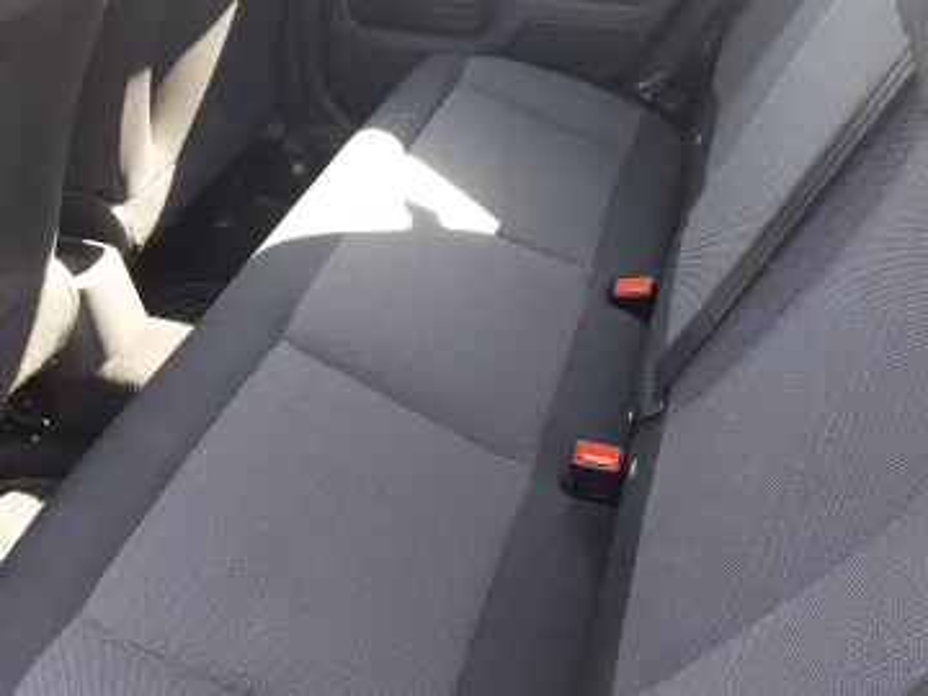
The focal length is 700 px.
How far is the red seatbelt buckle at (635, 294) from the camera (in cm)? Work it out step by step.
Opposite edges: (608, 296), (655, 296)
Physical size ≈ 6.7 cm
Size in pixels = 655 − 608 = 47 px
Distance = focal length × physical size / size in pixels = 700 × 6.7 / 47 = 99.8 cm
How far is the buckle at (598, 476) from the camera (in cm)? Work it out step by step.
Opposite edges: (601, 442), (589, 500)
Physical size ≈ 6.6 cm
Size in pixels = √((601 − 589)² + (500 − 442)²) = 59 px
Distance = focal length × physical size / size in pixels = 700 × 6.6 / 59 = 78.3 cm
